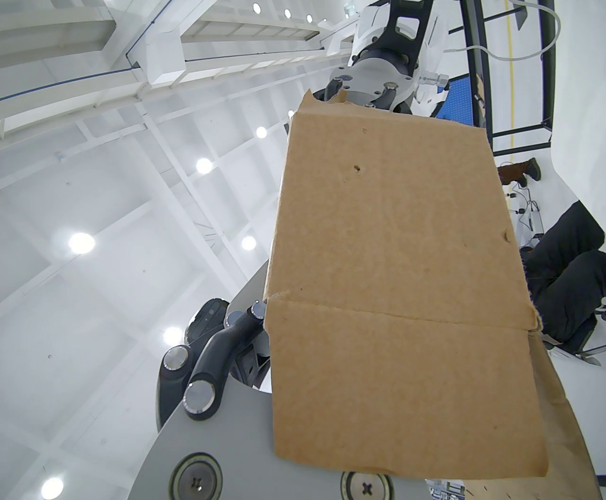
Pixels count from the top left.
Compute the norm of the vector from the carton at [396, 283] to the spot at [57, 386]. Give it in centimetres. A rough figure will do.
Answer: Roughly 527 centimetres.
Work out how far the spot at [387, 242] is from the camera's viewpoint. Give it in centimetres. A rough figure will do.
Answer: That's 6 centimetres.
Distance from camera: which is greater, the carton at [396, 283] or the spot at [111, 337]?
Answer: The spot at [111, 337] lies farther out.
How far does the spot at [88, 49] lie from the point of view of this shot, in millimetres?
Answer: That's 3409 millimetres.
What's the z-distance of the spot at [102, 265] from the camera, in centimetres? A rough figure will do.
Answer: 368 centimetres from the camera.
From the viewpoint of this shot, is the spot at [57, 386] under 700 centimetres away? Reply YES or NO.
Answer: YES.
